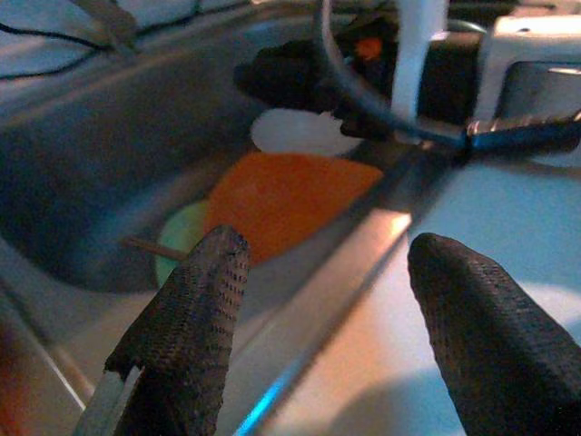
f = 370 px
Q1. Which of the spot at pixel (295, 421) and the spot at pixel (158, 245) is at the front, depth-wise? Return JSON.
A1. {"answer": "spot at pixel (295, 421)"}

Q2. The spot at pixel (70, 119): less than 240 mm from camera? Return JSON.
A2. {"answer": false}

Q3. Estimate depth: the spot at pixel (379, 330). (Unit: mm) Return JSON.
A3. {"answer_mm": 131}

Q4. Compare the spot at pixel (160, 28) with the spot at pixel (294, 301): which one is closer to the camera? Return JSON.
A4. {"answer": "spot at pixel (294, 301)"}

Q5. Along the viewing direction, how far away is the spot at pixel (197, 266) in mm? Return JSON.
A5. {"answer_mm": 76}

